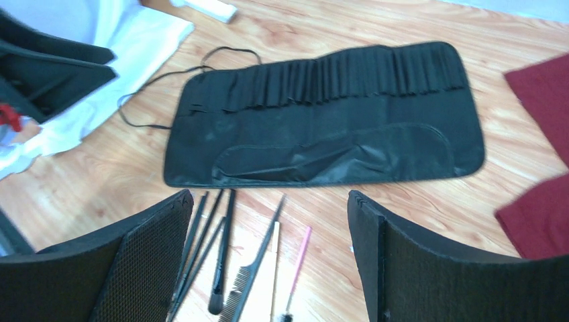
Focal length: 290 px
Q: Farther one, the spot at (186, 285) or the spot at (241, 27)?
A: spot at (241, 27)
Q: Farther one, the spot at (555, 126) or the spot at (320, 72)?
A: spot at (320, 72)
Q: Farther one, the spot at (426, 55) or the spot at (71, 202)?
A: spot at (71, 202)
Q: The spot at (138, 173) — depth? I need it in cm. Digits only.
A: 49.8
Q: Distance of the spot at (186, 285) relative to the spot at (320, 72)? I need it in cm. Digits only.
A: 37.5
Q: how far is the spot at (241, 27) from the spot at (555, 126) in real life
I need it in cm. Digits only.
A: 51.3
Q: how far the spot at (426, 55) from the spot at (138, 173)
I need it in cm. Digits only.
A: 50.1
